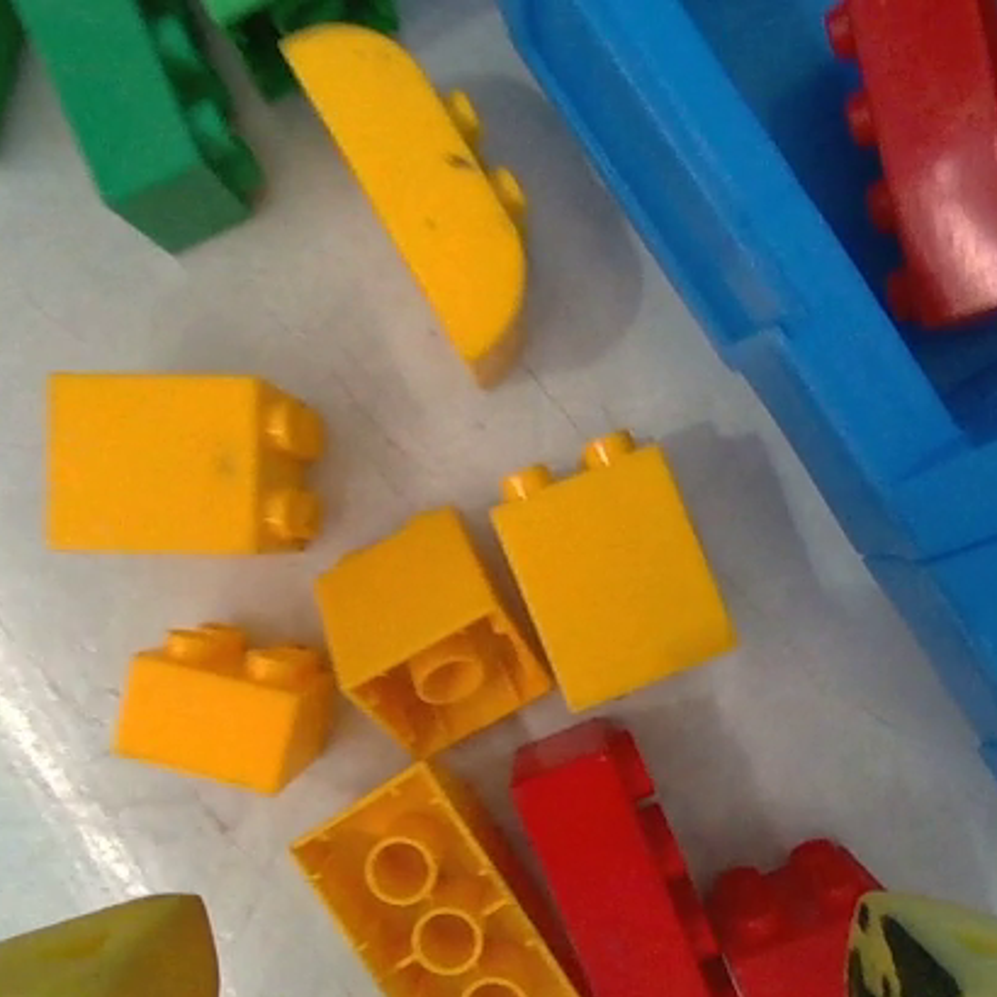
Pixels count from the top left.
(1) When passing the yellow brick located at (164, 463) over to the red lego located at (611, 862), does the object travel leftward in the photo?
Solution: no
(2) Going from the bottom of the image toward the top, which do you get to later: the yellow brick located at (164, 463) or the red lego located at (611, 862)?
Solution: the yellow brick
(3) Does a tool sliding straight from the yellow brick located at (164, 463) to the red lego located at (611, 862) move toward the image's right edge?
Solution: yes
(4) The blue tray located at (961, 451) lands on which side, left or right, if the image is flipped top-to-bottom?
Solution: right
